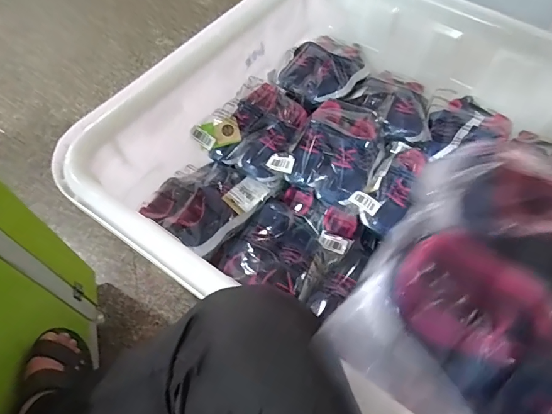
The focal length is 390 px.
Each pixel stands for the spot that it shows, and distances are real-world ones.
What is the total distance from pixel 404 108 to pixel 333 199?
0.882ft

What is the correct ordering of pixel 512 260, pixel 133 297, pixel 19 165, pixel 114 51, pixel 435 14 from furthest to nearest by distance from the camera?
pixel 114 51, pixel 19 165, pixel 133 297, pixel 435 14, pixel 512 260

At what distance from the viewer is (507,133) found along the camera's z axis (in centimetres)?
75.4

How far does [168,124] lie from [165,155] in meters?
0.057

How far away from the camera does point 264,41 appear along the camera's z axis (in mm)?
794

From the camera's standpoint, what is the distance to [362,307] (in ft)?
0.838

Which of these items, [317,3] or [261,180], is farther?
[317,3]

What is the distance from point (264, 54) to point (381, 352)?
0.702 m

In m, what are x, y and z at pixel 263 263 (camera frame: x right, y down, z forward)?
(-0.020, 0.094, 0.641)

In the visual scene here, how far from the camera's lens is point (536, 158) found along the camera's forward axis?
0.702 meters

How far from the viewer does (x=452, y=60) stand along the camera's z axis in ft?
2.612

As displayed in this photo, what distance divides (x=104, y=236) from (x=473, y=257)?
1139 mm

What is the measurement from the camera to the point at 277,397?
0.285 m

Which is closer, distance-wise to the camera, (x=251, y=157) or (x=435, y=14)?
(x=251, y=157)

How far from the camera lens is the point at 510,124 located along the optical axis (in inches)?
30.15

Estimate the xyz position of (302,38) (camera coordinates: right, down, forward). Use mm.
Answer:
(62, -392, 901)

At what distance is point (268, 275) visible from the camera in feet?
2.091

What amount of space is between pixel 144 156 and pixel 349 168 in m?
0.353

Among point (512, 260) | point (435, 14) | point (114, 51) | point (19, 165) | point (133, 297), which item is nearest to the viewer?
point (512, 260)

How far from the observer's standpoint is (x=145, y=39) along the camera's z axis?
1667mm

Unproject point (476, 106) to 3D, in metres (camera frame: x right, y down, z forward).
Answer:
(0.424, -0.212, 0.819)

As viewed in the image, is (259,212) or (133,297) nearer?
(259,212)

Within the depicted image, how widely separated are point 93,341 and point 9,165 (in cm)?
72.5
